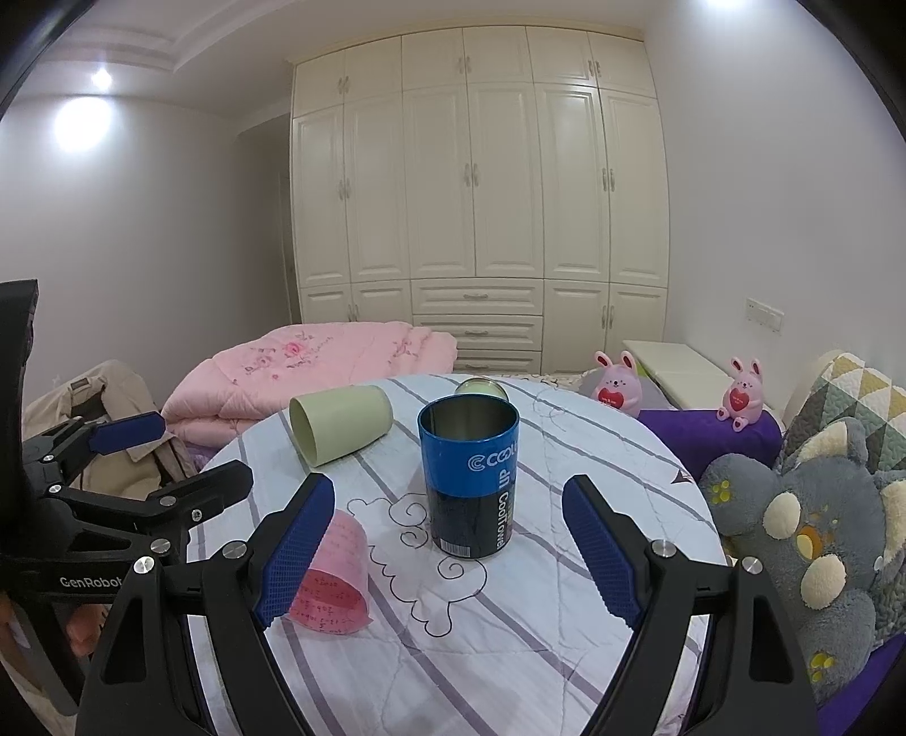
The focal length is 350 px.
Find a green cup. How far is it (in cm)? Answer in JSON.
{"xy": [339, 422], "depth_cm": 35.0}
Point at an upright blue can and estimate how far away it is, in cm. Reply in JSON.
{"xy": [469, 475], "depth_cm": 20.7}
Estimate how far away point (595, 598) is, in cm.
19.2
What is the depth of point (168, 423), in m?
0.967
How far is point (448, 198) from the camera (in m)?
1.834
